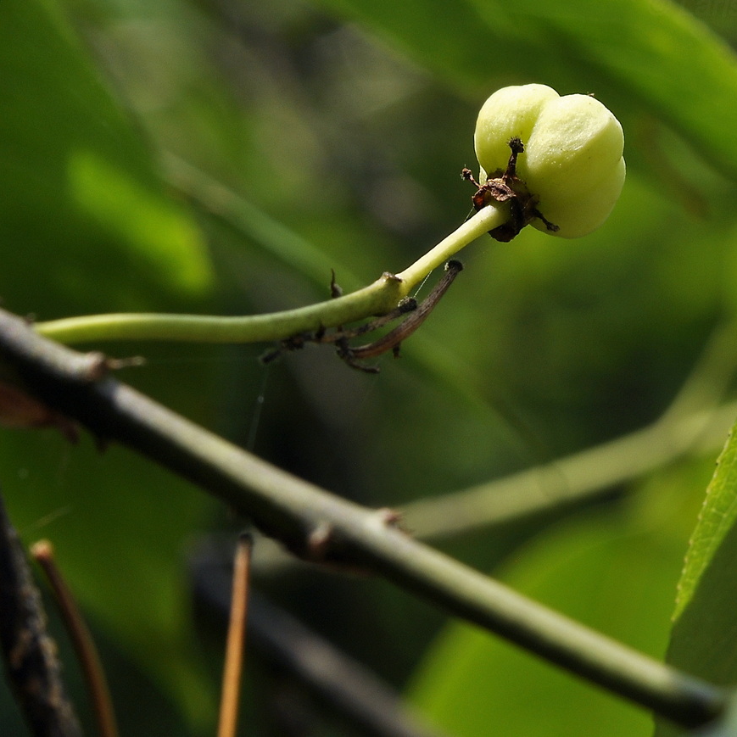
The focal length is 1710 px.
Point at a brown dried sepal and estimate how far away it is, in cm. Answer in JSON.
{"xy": [509, 197], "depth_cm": 10.3}
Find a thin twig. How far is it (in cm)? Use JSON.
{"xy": [316, 514], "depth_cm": 10.8}
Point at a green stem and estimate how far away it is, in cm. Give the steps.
Location: (279, 319)
Endpoints: (41, 333), (507, 220)
Apparent span = √((507 − 41)² + (333 − 220)²) = 480 px
Actual span ≈ 2.8 cm
Depth = focal length × actual span / apparent span = 1710 × 2.8 / 480 = 10.0 cm
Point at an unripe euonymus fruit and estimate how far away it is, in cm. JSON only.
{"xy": [554, 155], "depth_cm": 10.2}
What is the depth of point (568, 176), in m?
0.10
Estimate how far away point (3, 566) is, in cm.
11.4
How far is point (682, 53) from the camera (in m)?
0.14
